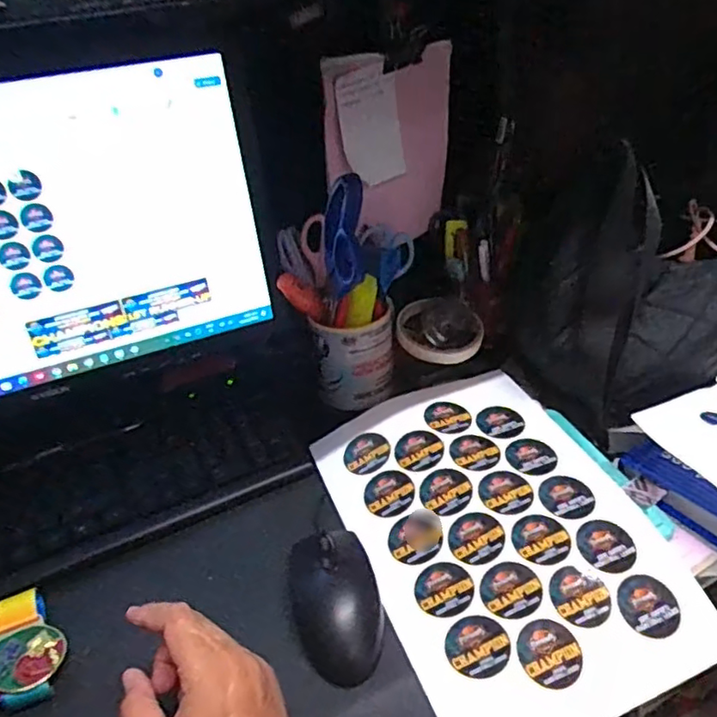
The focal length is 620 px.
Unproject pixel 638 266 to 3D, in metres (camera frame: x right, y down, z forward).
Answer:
(0.223, -0.073, 0.496)

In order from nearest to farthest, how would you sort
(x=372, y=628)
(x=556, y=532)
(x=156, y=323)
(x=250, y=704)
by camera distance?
(x=250, y=704), (x=372, y=628), (x=556, y=532), (x=156, y=323)

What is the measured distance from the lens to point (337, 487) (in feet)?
1.750

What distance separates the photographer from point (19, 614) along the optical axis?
1.434ft

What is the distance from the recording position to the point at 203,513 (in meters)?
0.519

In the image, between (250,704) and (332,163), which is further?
(332,163)

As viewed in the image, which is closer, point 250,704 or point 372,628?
point 250,704

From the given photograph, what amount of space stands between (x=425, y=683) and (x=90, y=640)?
0.232m

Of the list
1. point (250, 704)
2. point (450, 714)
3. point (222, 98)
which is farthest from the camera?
point (222, 98)

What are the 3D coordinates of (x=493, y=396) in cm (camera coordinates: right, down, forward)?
(12.8, 3.6, 58.7)

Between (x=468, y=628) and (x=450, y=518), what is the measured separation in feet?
0.284

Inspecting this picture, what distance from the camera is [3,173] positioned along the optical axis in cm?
49.0

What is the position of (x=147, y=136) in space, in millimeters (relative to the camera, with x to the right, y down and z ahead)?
(-174, -183, 514)

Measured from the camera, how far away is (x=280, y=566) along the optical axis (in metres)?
0.472

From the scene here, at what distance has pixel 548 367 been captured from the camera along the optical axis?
1.887ft

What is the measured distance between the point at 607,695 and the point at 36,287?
0.532 m

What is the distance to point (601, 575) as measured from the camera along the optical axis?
1.451 feet

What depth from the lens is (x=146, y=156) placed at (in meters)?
0.522

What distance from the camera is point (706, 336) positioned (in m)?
0.563

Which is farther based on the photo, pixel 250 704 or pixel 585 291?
pixel 585 291

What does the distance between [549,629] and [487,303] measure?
0.330m

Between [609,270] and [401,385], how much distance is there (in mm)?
238

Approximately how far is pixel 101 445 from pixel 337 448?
0.705 feet
